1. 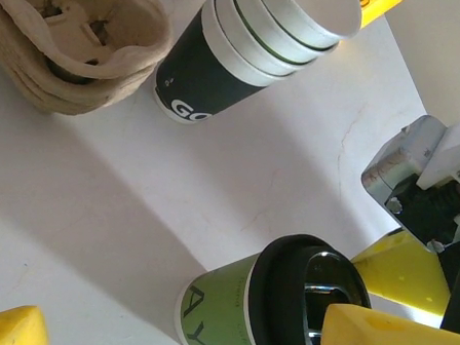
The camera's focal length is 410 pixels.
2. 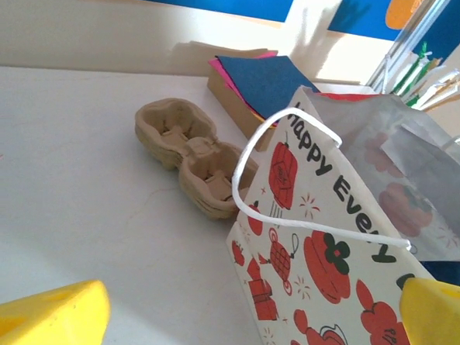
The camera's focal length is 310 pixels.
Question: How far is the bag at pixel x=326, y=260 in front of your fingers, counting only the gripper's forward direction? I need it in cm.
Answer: 11.4 cm.

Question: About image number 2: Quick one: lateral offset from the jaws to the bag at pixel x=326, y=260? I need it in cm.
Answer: Right 5.6 cm.

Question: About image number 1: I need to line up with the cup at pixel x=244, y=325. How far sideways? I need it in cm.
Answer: Right 3.4 cm.

